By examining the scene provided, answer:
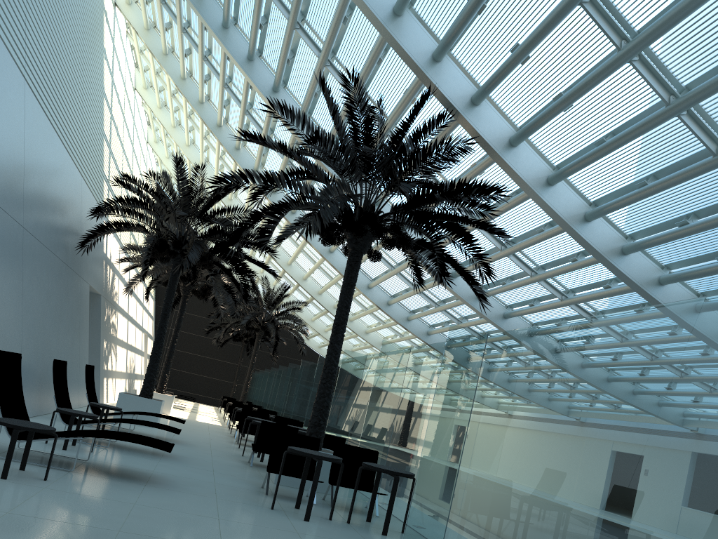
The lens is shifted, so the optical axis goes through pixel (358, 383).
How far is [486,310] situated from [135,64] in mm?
19927

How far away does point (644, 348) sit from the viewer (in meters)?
4.68

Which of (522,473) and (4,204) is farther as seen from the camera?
(4,204)

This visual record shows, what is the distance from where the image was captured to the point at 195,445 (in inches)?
503

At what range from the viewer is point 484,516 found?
21.2ft

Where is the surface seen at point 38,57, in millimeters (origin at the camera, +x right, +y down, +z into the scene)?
(-5918, -6025, 11302)

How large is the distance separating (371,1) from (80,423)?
8.13m

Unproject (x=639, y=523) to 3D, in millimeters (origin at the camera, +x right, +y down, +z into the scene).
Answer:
(1980, 985, 4310)

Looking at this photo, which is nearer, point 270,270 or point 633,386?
point 633,386

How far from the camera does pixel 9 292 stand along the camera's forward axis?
976 centimetres

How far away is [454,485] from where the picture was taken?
732 cm

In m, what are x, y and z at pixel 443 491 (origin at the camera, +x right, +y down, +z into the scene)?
(1.01, 1.29, 7.29)

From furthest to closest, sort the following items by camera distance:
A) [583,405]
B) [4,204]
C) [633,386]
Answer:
1. [4,204]
2. [583,405]
3. [633,386]

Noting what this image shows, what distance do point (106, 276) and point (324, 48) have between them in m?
10.7

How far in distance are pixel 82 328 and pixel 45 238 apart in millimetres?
4067

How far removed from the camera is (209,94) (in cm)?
2104

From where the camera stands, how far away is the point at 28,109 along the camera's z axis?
10.7m

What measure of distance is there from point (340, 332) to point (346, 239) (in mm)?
1647

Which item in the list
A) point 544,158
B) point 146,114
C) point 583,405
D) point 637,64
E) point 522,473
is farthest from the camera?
point 146,114

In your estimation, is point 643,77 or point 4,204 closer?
point 643,77

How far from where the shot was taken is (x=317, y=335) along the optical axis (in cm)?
3708

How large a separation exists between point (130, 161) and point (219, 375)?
16701 millimetres

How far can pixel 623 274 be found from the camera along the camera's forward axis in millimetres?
11237
